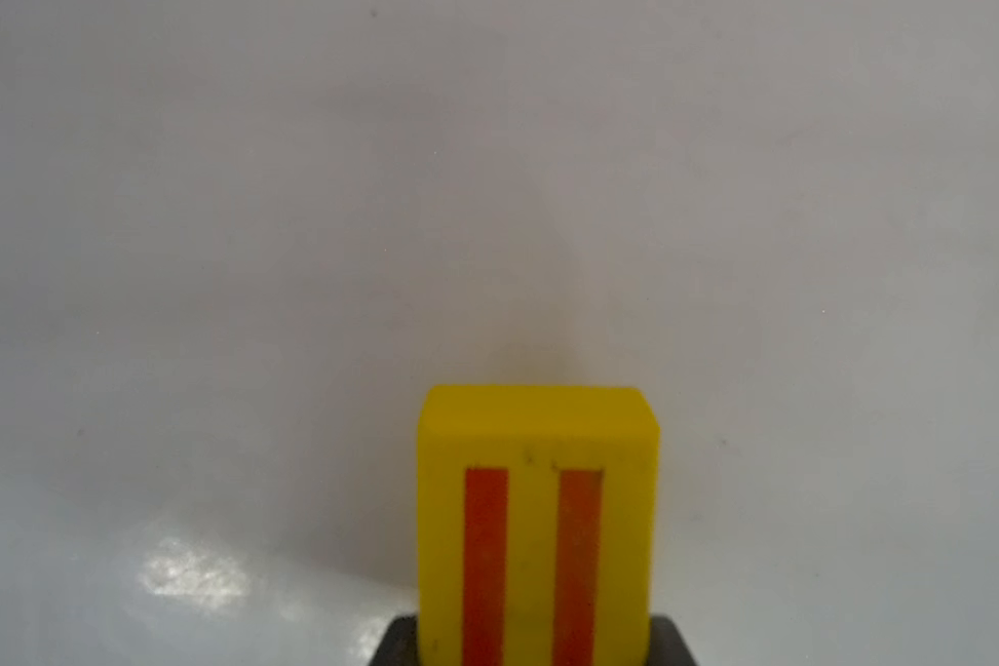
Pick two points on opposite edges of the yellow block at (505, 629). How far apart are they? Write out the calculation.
Actual size ≈ 2.6 cm
Endpoints: (419, 628), (648, 631)
Size in pixels = √((648 − 419)² + (631 − 628)²) = 229 px
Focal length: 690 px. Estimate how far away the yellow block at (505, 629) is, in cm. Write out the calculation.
Distance = focal length × actual size ÷ size in pixels = 690 × 2.6 ÷ 229 = 7.8 cm
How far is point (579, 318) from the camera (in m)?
0.104
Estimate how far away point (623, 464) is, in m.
0.076
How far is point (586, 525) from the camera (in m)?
0.076
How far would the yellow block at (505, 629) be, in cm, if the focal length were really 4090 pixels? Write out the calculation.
Distance = focal length × actual size ÷ size in pixels = 4090 × 2.6 ÷ 229 = 46.4 cm
